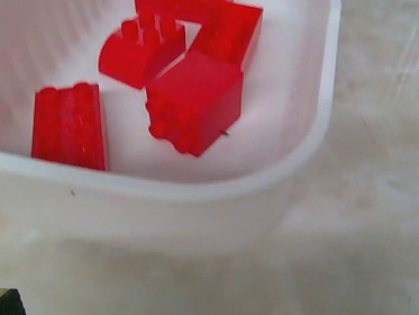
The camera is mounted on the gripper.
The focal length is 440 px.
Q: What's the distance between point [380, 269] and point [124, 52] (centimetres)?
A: 17.7
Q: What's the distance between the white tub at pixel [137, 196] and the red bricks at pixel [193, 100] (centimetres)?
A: 8.4
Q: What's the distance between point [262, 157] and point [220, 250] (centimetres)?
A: 5.4
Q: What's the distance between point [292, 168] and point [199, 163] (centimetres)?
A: 8.9
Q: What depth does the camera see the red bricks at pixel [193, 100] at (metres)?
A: 0.207
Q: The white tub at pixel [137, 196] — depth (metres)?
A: 0.134
